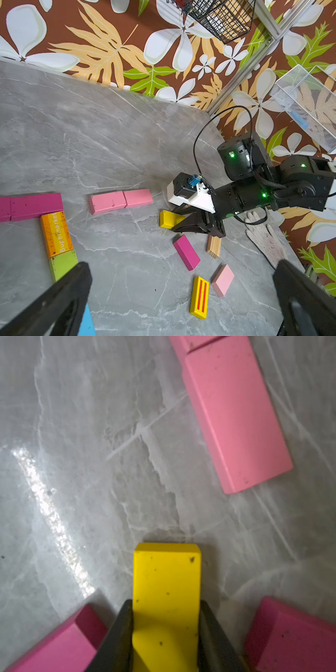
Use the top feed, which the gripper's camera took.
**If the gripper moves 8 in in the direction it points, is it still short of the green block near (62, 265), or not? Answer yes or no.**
no

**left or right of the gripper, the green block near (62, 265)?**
left

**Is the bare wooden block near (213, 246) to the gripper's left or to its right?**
right

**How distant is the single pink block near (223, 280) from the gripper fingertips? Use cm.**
36.6

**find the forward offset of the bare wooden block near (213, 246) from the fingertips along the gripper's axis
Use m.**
0.250

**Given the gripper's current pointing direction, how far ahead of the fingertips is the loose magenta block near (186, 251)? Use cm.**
20.6

